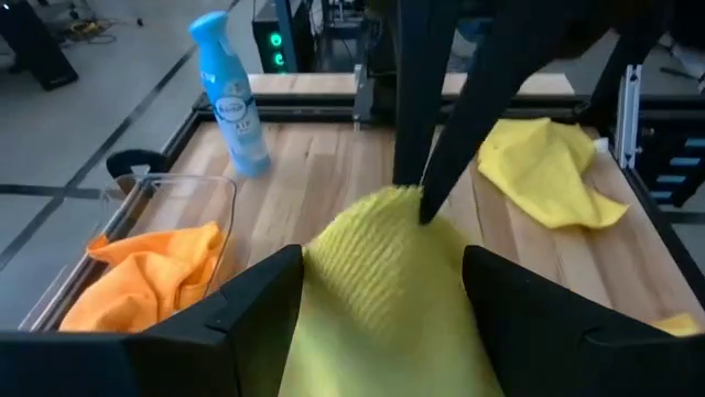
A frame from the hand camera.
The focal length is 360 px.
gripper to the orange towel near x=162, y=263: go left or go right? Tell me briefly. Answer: Left, no doubt.
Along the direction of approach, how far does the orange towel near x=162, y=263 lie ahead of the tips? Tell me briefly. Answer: Looks like 24.6 centimetres.
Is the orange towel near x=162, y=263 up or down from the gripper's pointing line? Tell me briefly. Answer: It's down.
